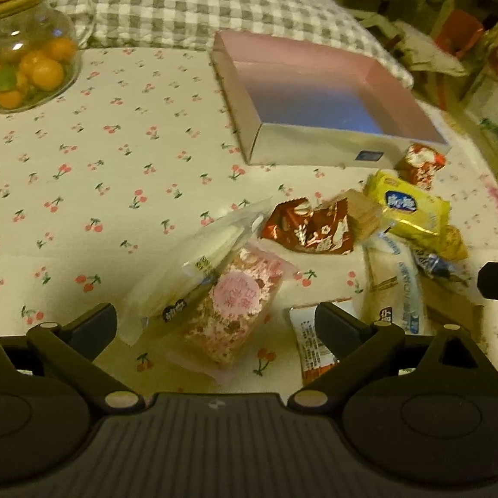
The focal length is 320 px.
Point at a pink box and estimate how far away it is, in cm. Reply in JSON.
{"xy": [303, 102], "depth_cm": 35.5}
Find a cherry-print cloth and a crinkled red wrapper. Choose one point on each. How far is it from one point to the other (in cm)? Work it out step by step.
Cherry-print cloth: at (18, 220), depth ~ 22.3 cm
Crinkled red wrapper: at (303, 228), depth ~ 21.6 cm
Offset across the image ~ 21.9 cm
Depth offset = 22.3 - 21.6 = 0.7 cm
Straight-line distance = sqrt(offset across the image**2 + depth offset**2) = sqrt(21.9**2 + 0.7**2) = 21.9 cm
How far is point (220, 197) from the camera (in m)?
0.260
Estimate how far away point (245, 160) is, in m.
0.286
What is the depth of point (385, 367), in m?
0.069
